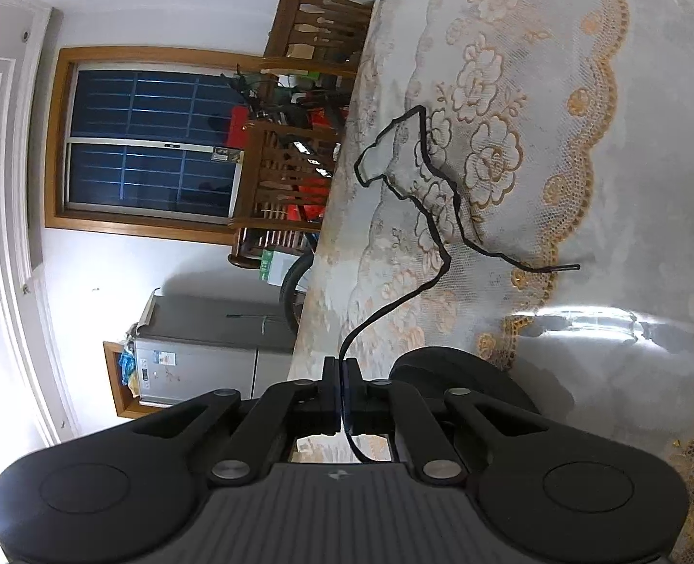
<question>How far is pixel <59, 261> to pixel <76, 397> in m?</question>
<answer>1.36</answer>
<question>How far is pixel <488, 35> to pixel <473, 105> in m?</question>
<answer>0.07</answer>
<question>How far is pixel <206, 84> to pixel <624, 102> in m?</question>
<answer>2.49</answer>
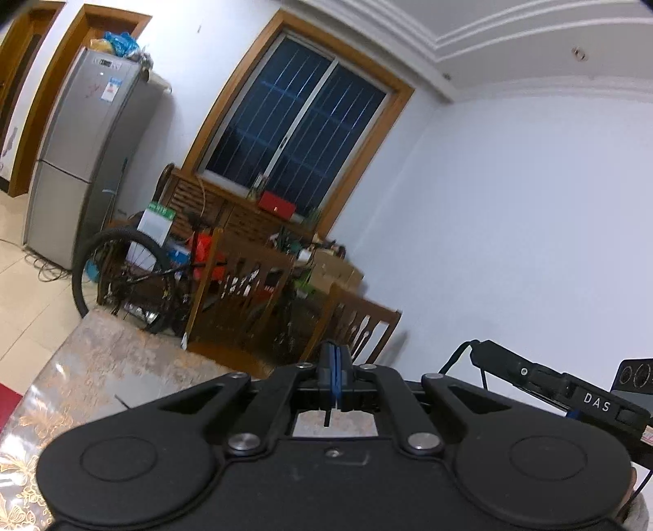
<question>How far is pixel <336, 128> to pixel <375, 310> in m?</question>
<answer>1.63</answer>
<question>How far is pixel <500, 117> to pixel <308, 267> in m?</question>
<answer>1.62</answer>
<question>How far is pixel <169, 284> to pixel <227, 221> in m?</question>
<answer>0.84</answer>
